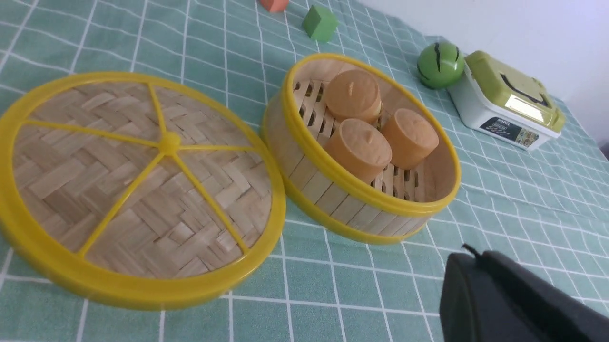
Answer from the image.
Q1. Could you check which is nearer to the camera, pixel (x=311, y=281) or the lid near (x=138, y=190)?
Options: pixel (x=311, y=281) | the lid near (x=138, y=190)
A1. the lid near (x=138, y=190)

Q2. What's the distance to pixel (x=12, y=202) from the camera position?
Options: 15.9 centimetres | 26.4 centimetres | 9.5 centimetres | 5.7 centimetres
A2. 26.4 centimetres

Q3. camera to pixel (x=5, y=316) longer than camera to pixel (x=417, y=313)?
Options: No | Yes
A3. No

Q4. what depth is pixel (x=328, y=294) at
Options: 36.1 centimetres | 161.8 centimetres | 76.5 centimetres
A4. 36.1 centimetres

